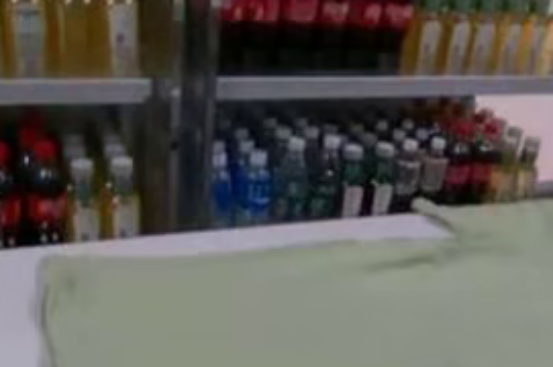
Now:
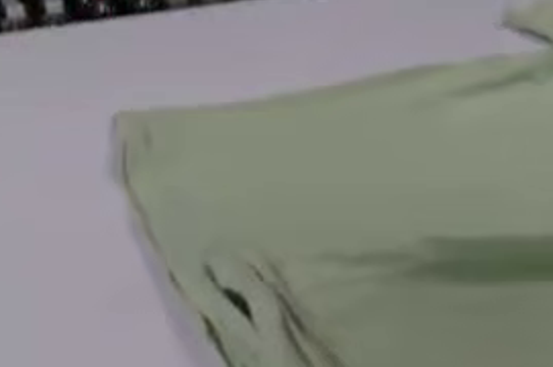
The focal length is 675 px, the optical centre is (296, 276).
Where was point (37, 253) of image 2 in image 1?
out of view
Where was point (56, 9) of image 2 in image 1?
out of view
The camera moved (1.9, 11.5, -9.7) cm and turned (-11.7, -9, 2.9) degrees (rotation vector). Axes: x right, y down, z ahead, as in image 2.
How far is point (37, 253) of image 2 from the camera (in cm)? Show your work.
In image 1: out of view, so can't triangulate
Depth by eye ~ 34.9 cm
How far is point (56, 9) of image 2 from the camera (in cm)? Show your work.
In image 1: out of view, so can't triangulate
Depth by eye ~ 119.3 cm
